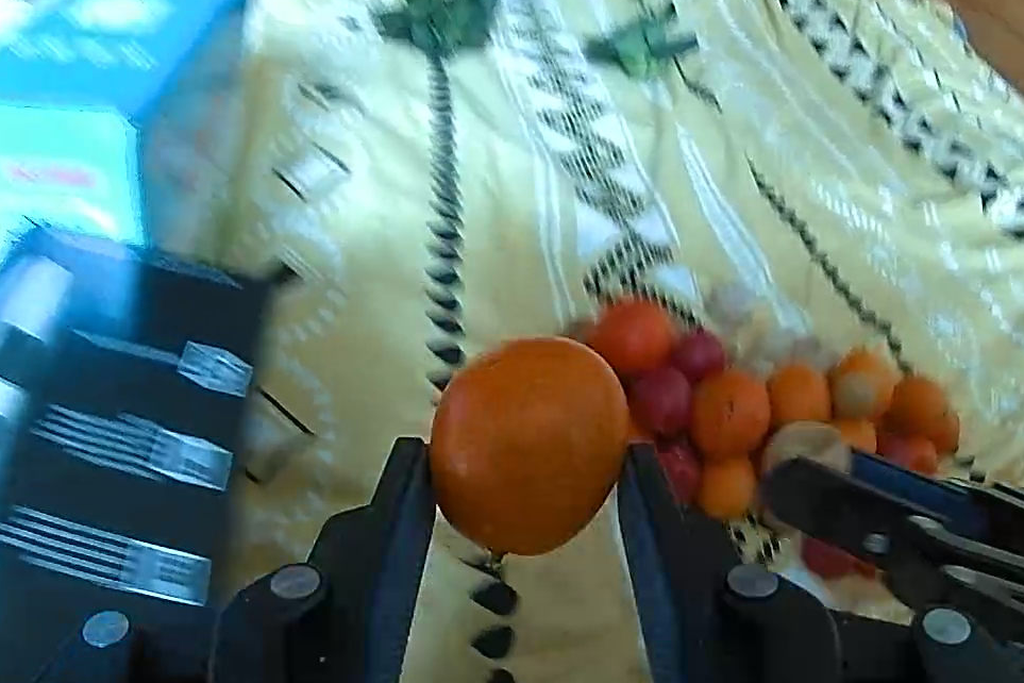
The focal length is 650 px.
What's the grasp width for the orange? Reply in plain English.
Around 0.031 metres across.
Give me the range from the camera to the black box @ x=36, y=459. Reply in plain English.
0.108 metres from the camera.
Using depth, how far is the blue box @ x=100, y=97 from the black box @ x=36, y=459? Reply in plain English.
Approximately 0.102 metres.
How far off is the orange from whoever took this picture? Reply in plain English.
Approximately 0.098 metres.
dist the yellow patterned bedspread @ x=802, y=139 to the orange @ x=531, y=445? Reply in plain English.
Somewhere around 0.677 metres.
